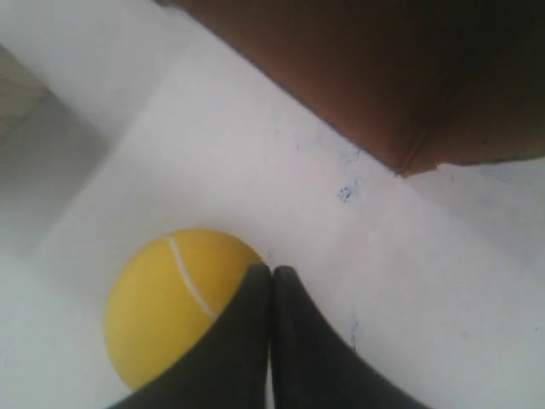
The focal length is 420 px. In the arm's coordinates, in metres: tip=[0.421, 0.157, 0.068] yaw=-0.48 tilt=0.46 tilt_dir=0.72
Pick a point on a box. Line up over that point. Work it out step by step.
Box: pixel (430, 83)
Where the gripper would land: (240, 270)
Gap right in the picture ≈ 0.091 m
Gap up in the picture ≈ 0.090 m
Picture right, in the arm's axes = (cos(yaw), sin(yaw)) = (cos(-0.48), sin(-0.48)) = (0.887, -0.462)
Picture up, in the arm's axes = (-sin(yaw), cos(yaw)) = (0.462, 0.887)
Move = gap right × picture right + gap up × picture up = 0.091 × (0.887, -0.462) + 0.090 × (0.462, 0.887) = (0.122, 0.038) m
Target = tip + move = (0.421, 0.157) + (0.122, 0.038) = (0.543, 0.195) m
Distance to move = √(0.122² + 0.038²) = 0.128 m
Lined up before the move (within 0.02 m)? 0.128 ≥ 0.02, so no
